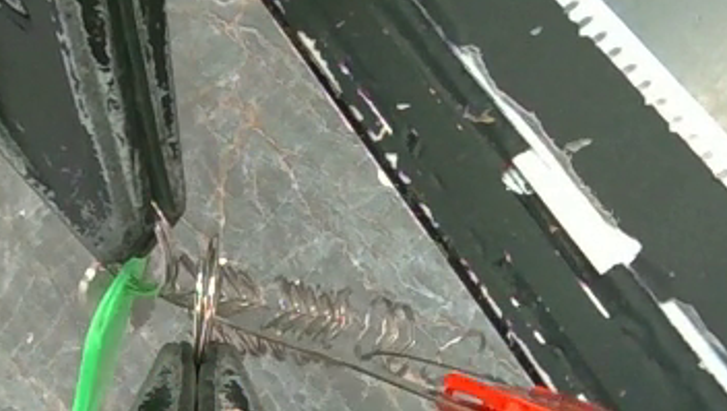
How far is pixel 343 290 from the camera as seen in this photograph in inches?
18.14

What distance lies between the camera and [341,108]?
0.492 meters

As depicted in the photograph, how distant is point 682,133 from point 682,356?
0.101m

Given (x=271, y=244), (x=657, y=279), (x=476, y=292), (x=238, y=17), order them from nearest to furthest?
(x=657, y=279), (x=476, y=292), (x=271, y=244), (x=238, y=17)

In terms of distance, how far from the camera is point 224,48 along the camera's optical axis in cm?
51.7

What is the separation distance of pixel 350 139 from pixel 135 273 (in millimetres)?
346

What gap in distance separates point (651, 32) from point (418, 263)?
0.504 feet

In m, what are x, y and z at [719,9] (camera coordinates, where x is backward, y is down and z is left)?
(-0.448, -0.089, -0.160)

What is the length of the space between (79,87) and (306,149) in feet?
1.217

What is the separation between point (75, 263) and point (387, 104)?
20.2cm

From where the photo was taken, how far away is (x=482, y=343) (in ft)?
1.429

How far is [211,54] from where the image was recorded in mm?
518

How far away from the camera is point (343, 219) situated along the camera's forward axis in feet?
1.544

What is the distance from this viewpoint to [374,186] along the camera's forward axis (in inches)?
18.52

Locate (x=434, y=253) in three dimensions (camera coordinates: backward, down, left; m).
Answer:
(-0.453, 0.024, -0.033)

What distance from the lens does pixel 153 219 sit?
0.129 m

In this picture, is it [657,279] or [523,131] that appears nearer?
[657,279]

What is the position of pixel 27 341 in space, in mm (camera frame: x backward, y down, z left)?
(-502, 81, 199)

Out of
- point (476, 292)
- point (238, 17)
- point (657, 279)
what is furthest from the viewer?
point (238, 17)

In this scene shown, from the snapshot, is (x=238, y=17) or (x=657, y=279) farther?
(x=238, y=17)

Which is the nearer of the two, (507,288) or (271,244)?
(507,288)

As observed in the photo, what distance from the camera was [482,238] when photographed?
1.476 ft

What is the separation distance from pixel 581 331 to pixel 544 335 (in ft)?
0.053
